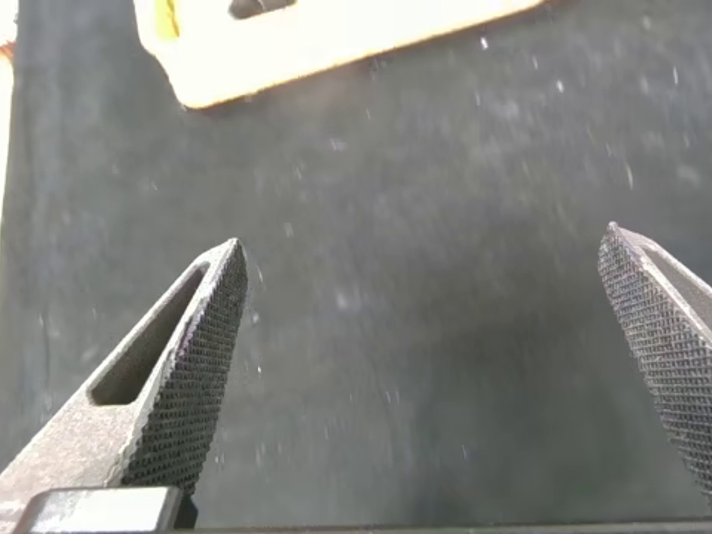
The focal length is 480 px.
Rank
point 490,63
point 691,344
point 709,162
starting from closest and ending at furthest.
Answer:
point 691,344, point 709,162, point 490,63

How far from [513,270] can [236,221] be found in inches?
9.22

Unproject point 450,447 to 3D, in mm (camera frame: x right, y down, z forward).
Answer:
(63, 120, 315)

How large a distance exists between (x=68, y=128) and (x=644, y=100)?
556 mm

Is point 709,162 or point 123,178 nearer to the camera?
point 709,162

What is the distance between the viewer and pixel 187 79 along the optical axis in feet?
1.495

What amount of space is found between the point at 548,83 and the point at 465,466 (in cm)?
34.3

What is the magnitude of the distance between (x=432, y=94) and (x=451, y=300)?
210 millimetres

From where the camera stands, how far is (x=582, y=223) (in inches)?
14.46

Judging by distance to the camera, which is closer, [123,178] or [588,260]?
[588,260]

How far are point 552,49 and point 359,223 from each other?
26.1 cm

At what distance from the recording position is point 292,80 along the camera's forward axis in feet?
1.590

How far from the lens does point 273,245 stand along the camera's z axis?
403mm

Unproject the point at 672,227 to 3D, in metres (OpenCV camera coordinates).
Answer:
(0.244, -0.030, 0.353)

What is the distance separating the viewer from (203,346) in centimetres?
10.0

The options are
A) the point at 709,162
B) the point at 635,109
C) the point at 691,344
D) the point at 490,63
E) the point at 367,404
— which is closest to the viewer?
the point at 691,344

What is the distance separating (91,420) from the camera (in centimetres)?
7.8

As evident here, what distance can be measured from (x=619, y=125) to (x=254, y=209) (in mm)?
326

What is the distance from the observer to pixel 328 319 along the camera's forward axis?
366 mm

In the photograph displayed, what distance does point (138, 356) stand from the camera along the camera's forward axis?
0.090 m

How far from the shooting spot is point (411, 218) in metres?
0.393

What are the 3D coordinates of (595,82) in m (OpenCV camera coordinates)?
(0.221, -0.170, 0.426)

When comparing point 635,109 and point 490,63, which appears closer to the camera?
point 635,109
